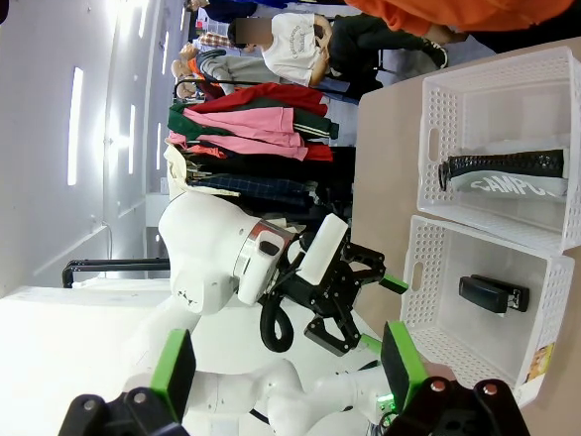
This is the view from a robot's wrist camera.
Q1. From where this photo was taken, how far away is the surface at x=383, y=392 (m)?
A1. Maybe 0.901 m.

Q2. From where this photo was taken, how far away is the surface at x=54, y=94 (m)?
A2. Maybe 2.368 m.

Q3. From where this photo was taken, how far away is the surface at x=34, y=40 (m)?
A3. Maybe 1.885 m.

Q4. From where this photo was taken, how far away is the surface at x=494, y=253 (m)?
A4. Maybe 0.462 m.

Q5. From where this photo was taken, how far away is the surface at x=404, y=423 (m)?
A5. Maybe 0.075 m.

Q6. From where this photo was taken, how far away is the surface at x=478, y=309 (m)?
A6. Maybe 0.487 m.

